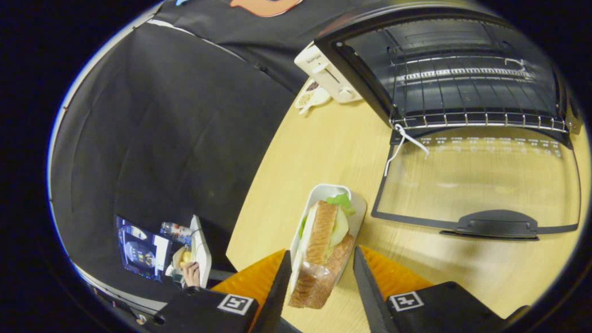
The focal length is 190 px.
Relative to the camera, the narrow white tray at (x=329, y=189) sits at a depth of 28.0 cm.
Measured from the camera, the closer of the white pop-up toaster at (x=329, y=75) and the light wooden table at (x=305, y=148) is the white pop-up toaster.
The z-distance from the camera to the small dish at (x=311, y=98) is 53.9 cm.
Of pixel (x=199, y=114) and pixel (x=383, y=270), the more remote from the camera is pixel (x=199, y=114).
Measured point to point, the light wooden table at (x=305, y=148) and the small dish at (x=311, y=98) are 20.6 cm apart.
